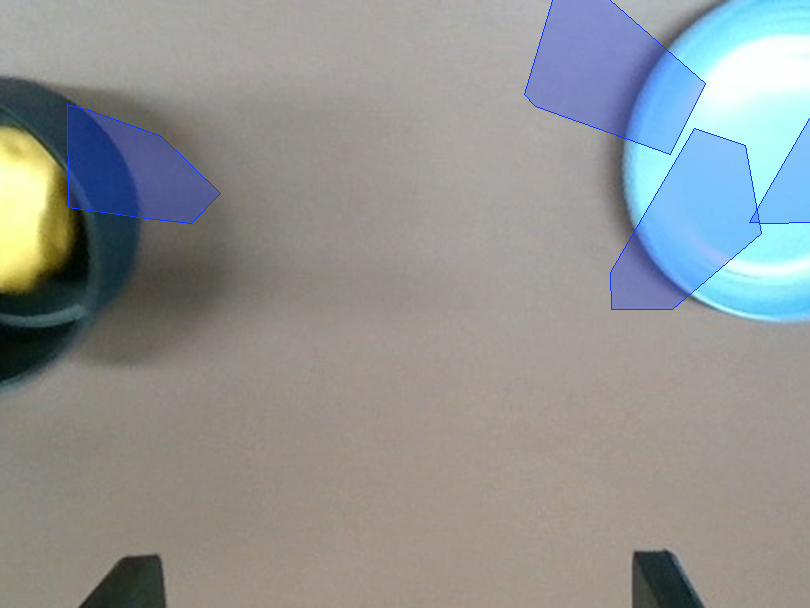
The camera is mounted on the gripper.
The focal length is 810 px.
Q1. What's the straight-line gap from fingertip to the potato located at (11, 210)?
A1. 37.6 cm

